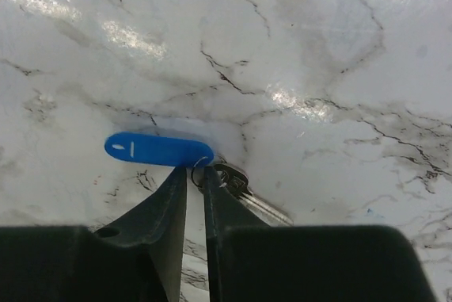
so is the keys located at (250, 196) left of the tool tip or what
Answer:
no
